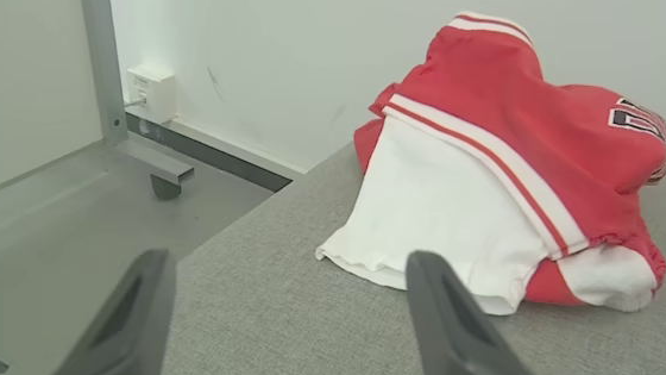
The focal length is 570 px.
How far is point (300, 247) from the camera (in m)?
0.368
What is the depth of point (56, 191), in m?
1.052
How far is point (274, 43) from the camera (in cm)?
88.8
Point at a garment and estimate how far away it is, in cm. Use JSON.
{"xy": [508, 180], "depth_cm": 31.6}
